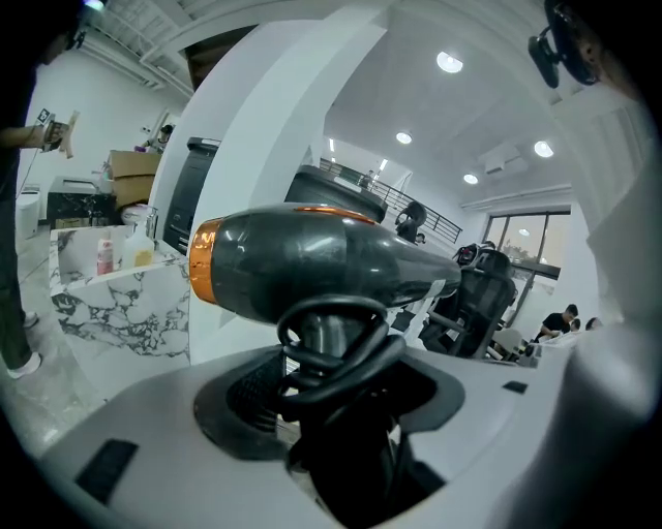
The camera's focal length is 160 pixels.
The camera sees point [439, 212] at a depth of 5.5 m.
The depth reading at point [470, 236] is 5.4 m.
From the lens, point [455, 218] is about 5.5 m away.
